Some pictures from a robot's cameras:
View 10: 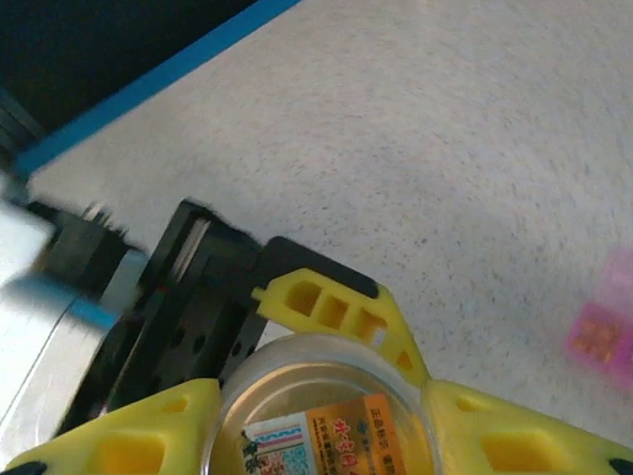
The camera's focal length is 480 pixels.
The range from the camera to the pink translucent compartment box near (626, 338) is 11.3 in.
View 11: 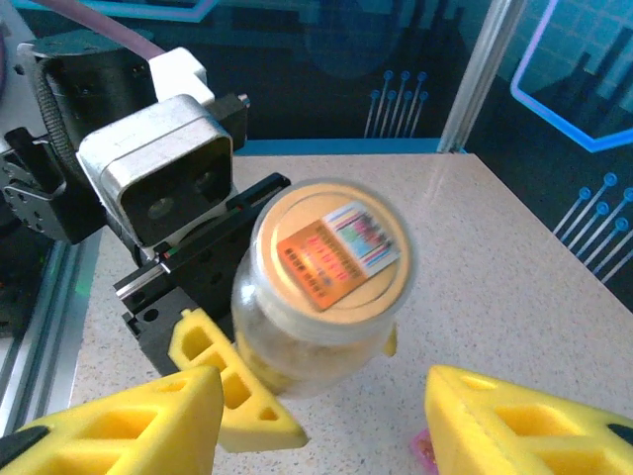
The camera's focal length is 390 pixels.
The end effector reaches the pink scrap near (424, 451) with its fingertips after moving 3.8 in right, 10.1 in down and 6.5 in forward.
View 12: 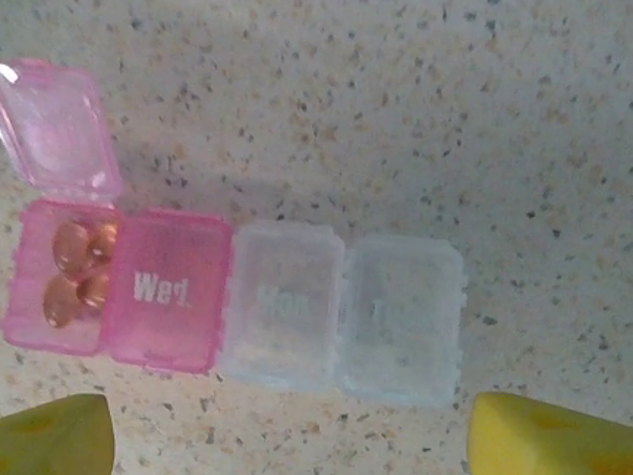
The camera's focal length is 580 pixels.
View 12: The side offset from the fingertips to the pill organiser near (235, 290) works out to 0.5 in left.
